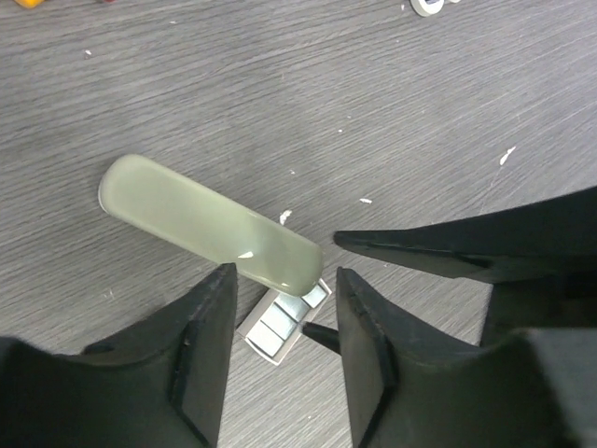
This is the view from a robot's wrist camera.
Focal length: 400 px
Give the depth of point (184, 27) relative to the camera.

204 millimeters or so.

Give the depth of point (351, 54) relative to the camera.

261 millimeters or so.

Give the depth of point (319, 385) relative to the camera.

271 millimeters or so.

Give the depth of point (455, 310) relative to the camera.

342 millimeters or so.

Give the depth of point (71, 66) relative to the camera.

179 millimeters or so.

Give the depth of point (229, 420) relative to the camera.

238 millimeters or so.

